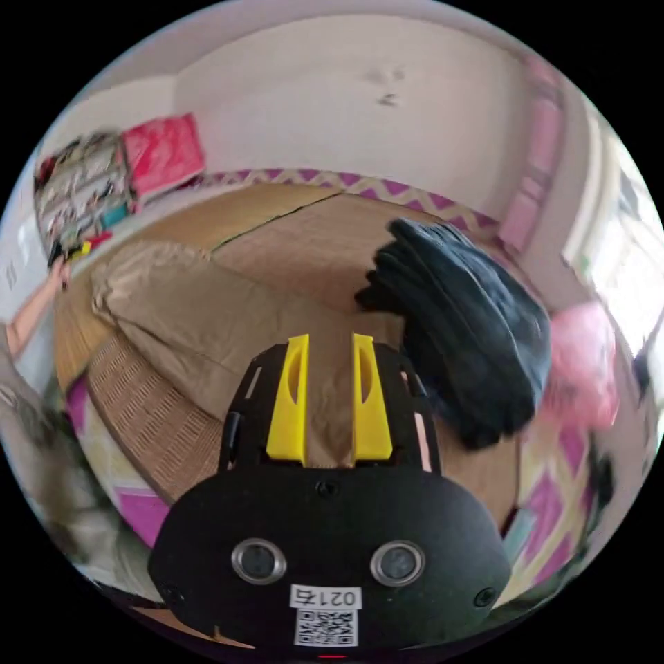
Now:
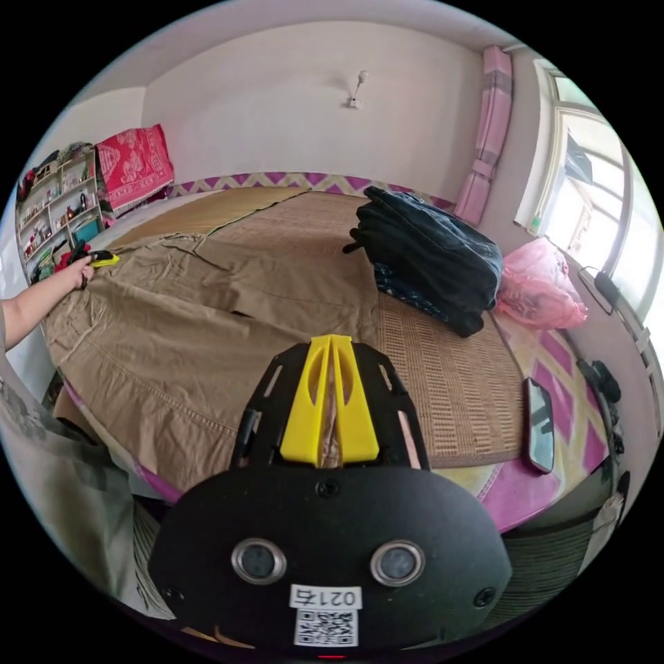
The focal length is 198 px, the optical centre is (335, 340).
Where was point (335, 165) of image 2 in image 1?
[372, 167]
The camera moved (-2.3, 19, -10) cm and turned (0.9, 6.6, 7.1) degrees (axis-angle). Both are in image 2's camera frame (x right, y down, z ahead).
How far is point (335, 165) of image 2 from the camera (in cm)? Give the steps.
Match in image 1: (372, 167)
Lens distortion: too large to triangulate
Depth by eye ≈ 182.8 cm
